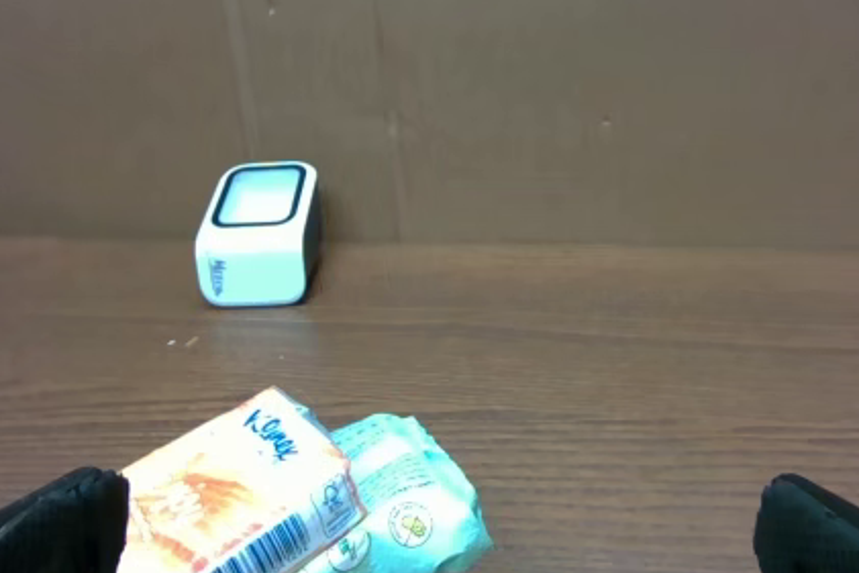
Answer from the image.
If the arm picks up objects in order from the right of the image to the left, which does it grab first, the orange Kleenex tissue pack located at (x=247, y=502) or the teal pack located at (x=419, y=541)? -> the teal pack
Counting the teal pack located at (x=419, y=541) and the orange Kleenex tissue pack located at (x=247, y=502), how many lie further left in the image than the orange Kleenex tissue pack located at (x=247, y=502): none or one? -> none
